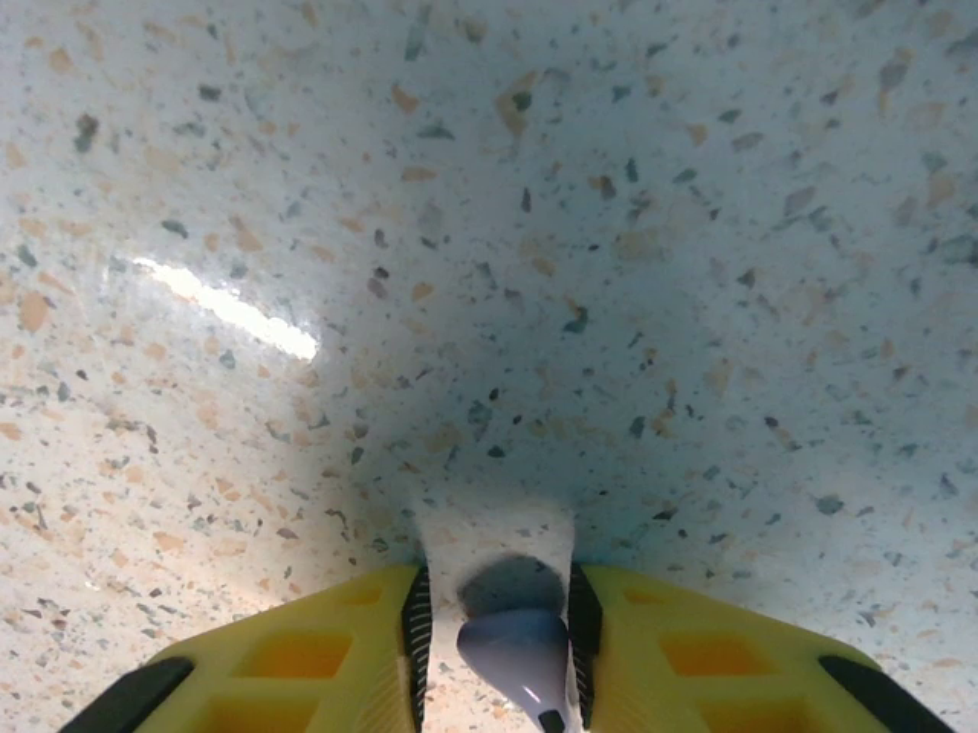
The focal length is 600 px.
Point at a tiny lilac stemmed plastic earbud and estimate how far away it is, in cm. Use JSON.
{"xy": [514, 649], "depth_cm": 8.5}
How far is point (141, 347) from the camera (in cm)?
7.6
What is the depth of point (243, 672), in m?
0.06
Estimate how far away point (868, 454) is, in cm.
7.9
